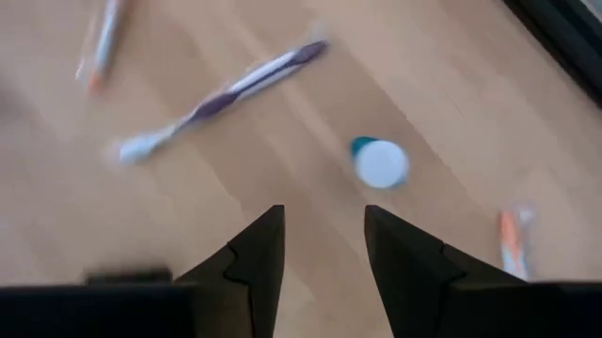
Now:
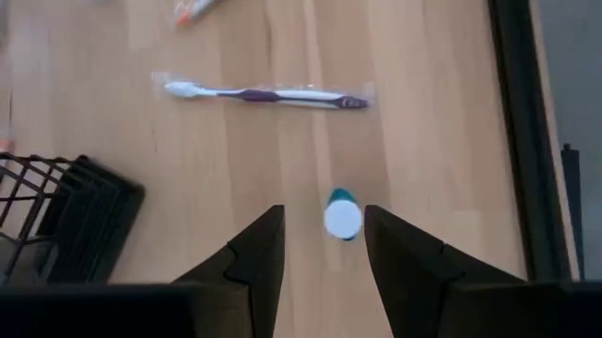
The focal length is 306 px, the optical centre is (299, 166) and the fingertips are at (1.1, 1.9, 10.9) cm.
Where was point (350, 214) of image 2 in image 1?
[386, 153]
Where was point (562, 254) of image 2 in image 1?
out of view
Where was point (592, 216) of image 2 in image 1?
out of view
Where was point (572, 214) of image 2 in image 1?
out of view
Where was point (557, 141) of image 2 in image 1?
out of view
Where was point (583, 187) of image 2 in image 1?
out of view
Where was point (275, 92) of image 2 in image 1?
[228, 91]
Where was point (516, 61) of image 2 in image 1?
out of view
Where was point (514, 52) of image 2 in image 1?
out of view
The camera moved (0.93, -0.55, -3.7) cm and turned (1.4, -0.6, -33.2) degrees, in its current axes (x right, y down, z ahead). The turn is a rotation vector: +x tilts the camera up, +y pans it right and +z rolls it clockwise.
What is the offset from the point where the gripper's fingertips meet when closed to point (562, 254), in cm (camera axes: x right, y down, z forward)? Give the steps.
Same point in image 1: out of view, so can't triangulate
Depth by eye ≈ 23.2 cm
Right of the camera ≈ 20.1 cm
Down from the camera ≈ 6.8 cm
From the fingertips = (right, down, depth) − fingertips = (20.1, 6.8, 23.2) − (1.1, 1.9, 10.9) = (19.0, 4.9, 12.3) cm
Would closing now pinch that exact spot? no
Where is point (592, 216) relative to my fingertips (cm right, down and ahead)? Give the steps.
Same point in image 1: out of view, so can't triangulate
Depth by eye ≈ 23.0 cm
Right of the camera ≈ 22.2 cm
Down from the camera ≈ 3.8 cm
From the fingertips = (right, down, depth) − fingertips = (22.2, 3.8, 23.0) − (1.1, 1.9, 10.9) = (21.1, 1.9, 12.1) cm
Would closing now pinch that exact spot? no
